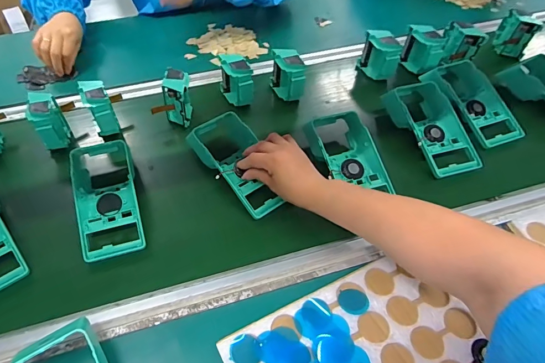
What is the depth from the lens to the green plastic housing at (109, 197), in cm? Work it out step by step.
Edge pixels: (97, 144), (115, 257)
Real span parallel to the image plane ≈ 16.0 cm
Apparent span = sqrt((115 - 97)^2 + (257 - 144)^2) = 114 px
Focal length ≈ 350 px
Depth = focal length * real span / apparent span = 350 * 16.0 / 114 = 49.1 cm
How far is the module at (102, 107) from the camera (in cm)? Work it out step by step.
Edge pixels: (87, 80), (113, 138)
Real span parallel to the image plane ≈ 10.8 cm
Apparent span = sqrt((113 - 87)^2 + (138 - 80)^2) = 64 px
Depth = focal length * real span / apparent span = 350 * 10.8 / 64 = 59.1 cm
